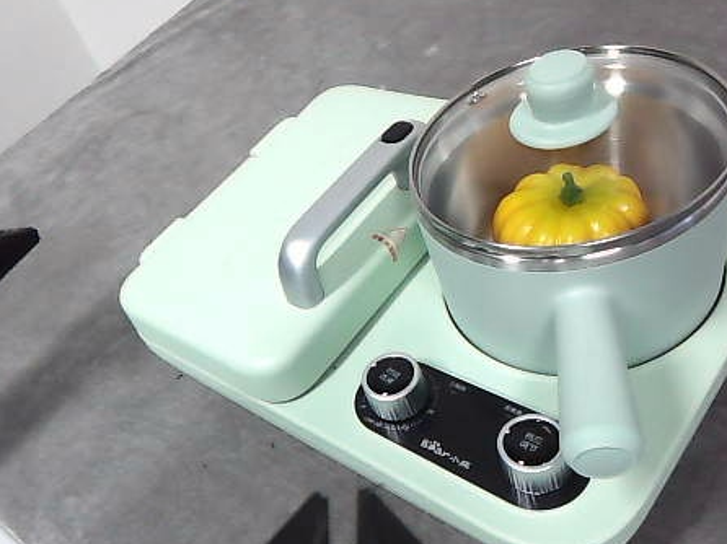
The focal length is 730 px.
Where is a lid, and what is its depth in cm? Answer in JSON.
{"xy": [643, 111], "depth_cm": 37.6}
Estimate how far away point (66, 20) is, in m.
1.503
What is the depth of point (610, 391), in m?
0.300
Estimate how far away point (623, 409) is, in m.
0.294
